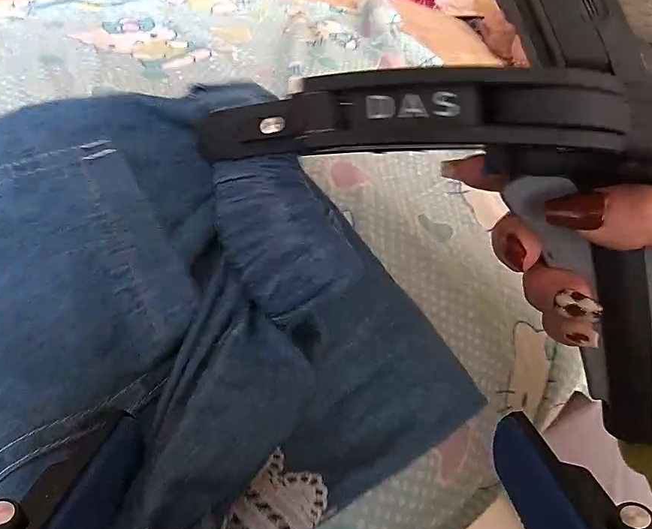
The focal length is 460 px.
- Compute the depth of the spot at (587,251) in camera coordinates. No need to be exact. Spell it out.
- Twelve centimetres
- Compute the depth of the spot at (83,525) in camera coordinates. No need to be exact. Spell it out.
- Seven centimetres
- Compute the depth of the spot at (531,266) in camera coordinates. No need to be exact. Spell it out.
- Fourteen centimetres
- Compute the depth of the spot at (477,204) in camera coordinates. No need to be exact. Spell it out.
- Thirty-two centimetres
